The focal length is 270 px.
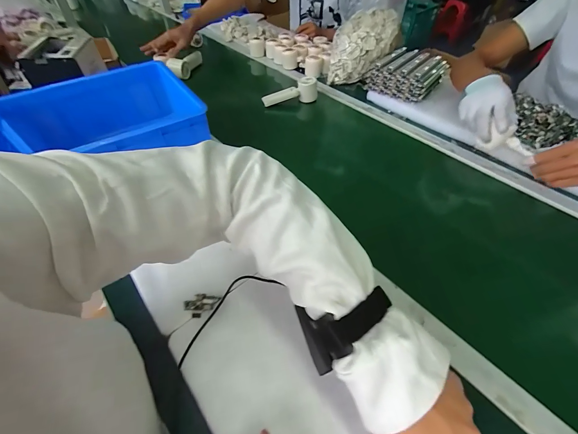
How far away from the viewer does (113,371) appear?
0.260 metres

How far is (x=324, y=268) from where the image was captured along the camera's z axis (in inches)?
8.46

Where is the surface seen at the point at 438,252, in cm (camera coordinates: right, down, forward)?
(43.6, 10.2, 78.4)

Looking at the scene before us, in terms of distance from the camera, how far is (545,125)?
61.3 centimetres

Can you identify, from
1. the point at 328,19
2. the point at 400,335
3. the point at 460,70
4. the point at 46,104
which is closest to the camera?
the point at 400,335

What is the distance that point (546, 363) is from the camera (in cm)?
62.5

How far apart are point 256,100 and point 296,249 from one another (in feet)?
3.659

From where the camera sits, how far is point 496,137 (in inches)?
20.70

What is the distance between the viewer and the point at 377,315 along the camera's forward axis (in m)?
0.227

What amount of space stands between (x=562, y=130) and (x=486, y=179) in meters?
0.181

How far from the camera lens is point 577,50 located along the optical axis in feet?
2.175

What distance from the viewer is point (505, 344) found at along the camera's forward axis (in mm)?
678

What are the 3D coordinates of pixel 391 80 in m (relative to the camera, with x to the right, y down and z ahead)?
(0.288, -0.382, 0.754)

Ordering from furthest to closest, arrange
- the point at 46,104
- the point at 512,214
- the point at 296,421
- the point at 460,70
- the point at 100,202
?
the point at 460,70 > the point at 512,214 > the point at 46,104 > the point at 296,421 > the point at 100,202

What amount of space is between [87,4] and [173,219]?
2617 millimetres

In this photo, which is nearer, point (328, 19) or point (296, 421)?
point (296, 421)

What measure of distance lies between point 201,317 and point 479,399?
364 millimetres

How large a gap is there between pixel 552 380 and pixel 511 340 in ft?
0.313

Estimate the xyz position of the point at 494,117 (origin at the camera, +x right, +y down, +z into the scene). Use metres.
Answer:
(0.399, -0.193, 0.523)

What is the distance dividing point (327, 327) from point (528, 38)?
0.918 meters

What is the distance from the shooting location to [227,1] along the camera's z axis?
101.1 centimetres

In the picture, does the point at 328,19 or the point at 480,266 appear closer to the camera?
the point at 480,266

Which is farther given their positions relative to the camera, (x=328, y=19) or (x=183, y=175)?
(x=328, y=19)
